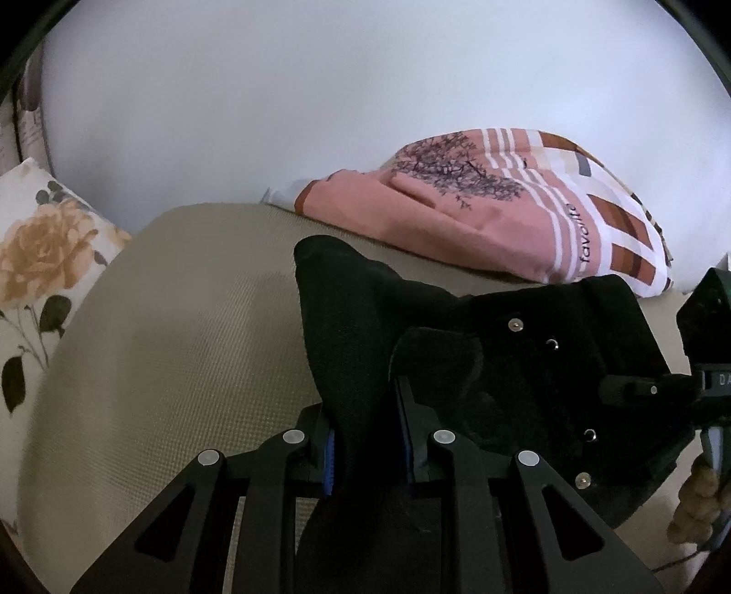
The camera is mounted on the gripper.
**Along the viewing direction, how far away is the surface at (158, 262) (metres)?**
about 0.234 m

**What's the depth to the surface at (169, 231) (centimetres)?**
about 27.3 cm

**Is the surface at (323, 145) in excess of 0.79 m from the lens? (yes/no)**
no

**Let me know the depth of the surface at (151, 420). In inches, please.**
about 5.3 in

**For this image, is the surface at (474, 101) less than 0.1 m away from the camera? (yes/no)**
no

